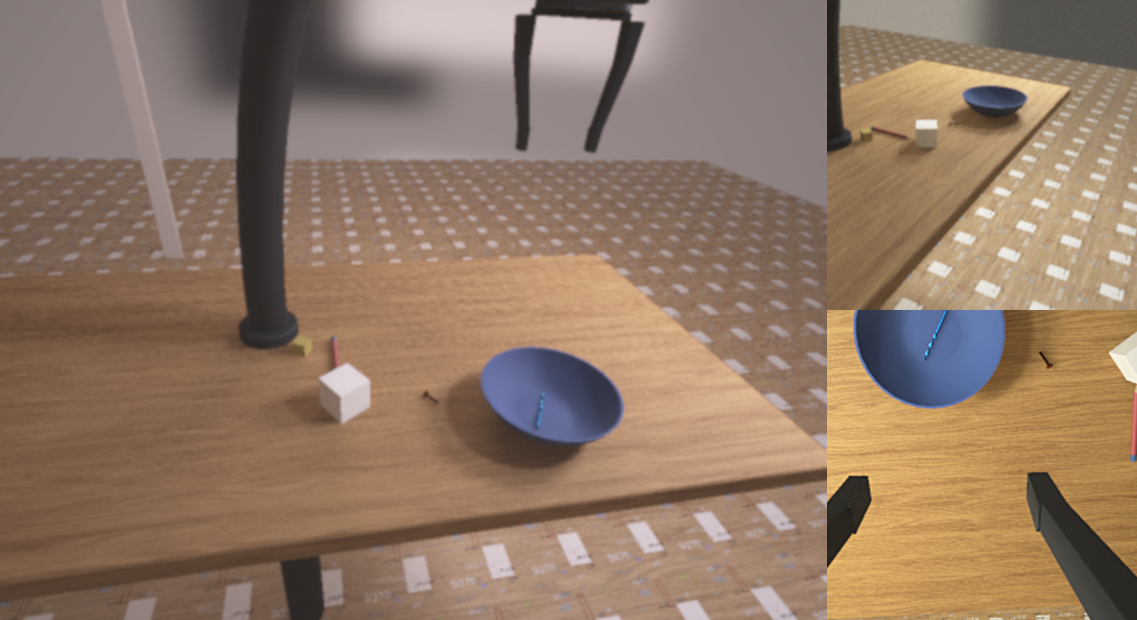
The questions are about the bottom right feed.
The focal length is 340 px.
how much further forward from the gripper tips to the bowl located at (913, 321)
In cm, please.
It's 32.5cm.

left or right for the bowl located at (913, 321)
Left for the bowl located at (913, 321).

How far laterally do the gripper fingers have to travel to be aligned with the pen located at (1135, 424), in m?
0.238m right, roughly.

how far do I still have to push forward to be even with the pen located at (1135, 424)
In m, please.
About 0.314m, forward only.

